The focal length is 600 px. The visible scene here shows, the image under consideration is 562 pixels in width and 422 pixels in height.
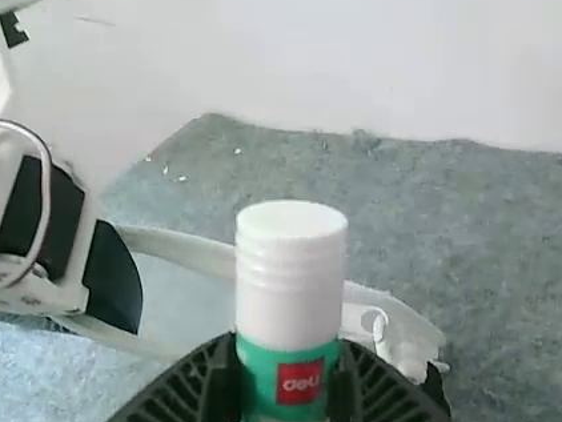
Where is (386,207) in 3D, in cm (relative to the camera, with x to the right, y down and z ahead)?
(8.7, -0.3, 48.8)

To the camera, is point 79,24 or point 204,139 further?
point 79,24

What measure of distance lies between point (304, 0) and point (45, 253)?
41.4cm

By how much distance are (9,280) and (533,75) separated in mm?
389

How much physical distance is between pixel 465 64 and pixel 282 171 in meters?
0.200

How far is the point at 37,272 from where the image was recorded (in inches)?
7.38

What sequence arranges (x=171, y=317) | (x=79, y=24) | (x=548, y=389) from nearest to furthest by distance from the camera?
(x=548, y=389) → (x=171, y=317) → (x=79, y=24)

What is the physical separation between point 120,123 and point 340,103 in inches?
16.71

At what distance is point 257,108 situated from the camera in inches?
26.27

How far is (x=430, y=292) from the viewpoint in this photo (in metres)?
0.397

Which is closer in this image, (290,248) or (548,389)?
(290,248)

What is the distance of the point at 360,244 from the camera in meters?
0.465

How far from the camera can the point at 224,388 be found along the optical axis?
0.379ft

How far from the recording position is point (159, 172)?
667 millimetres

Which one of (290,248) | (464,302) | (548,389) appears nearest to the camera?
(290,248)

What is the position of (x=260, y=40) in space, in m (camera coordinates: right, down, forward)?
(-0.020, -0.168, 0.604)

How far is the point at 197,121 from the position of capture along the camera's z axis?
0.741 metres

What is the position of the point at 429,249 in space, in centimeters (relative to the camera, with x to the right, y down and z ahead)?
(10.8, 2.8, 43.0)

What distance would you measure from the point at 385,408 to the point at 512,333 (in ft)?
0.895

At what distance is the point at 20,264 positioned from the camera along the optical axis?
18.3 centimetres

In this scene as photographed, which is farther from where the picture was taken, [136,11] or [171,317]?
[136,11]

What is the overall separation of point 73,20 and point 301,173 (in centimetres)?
42.6

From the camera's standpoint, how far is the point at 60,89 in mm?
954
